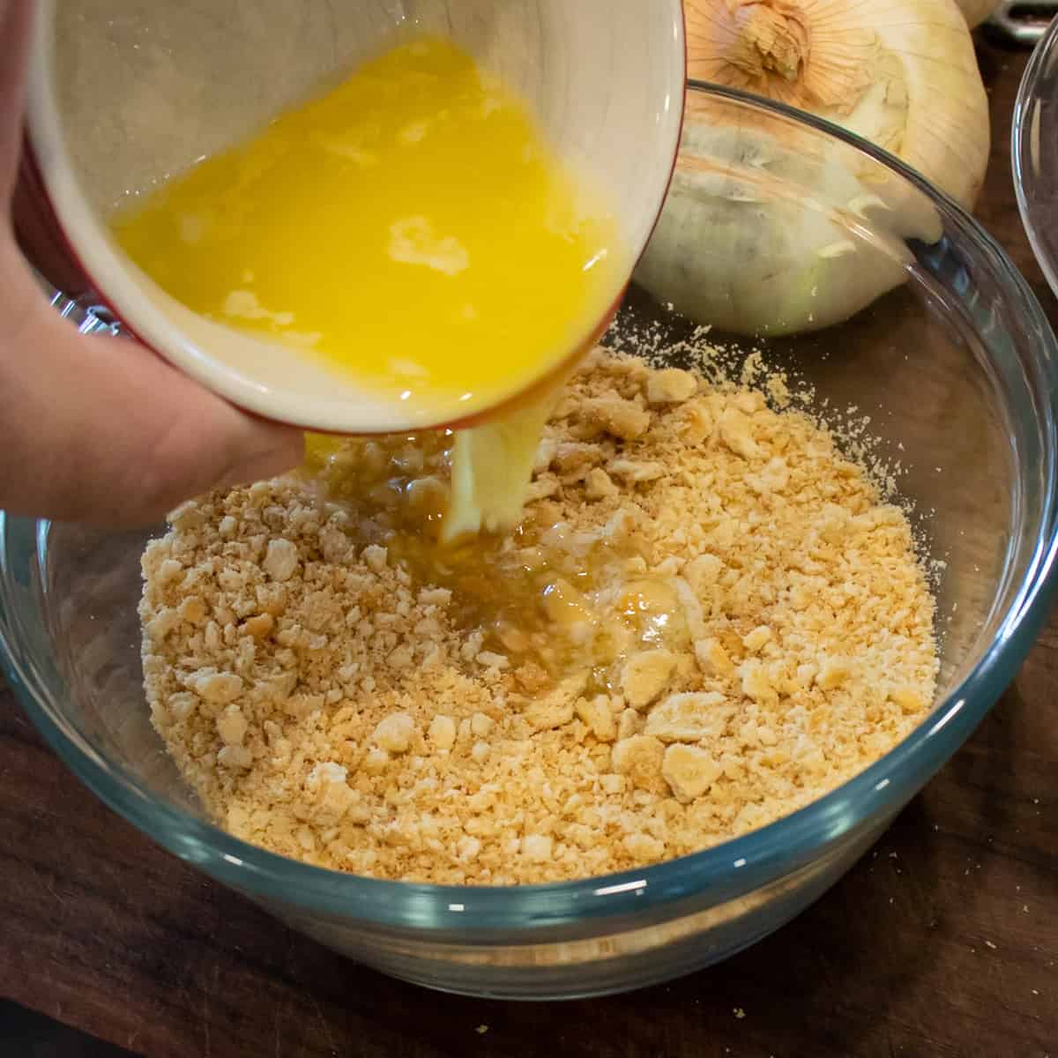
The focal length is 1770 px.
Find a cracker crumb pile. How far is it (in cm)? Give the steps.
Pixel: (540, 642)
Edges: (153, 699), (927, 592)
Size in the image = sqrt((927 - 153)^2 + (699 - 592)^2) = 781 px
Physical size: about 14.4 cm
Depth = focal length * physical size / size in the image = 1770 * 14.4 / 781 = 32.6 cm
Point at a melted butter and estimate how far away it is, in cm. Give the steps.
Pixel: (397, 244)
Edges: (160, 189), (613, 300)
Size in the image = sqrt((613 - 160)^2 + (300 - 189)^2) = 466 px
Physical size: about 7.6 cm
Depth = focal length * physical size / size in the image = 1770 * 7.6 / 466 = 28.9 cm
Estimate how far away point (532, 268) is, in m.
0.29
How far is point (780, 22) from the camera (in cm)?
37.5
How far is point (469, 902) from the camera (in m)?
0.26
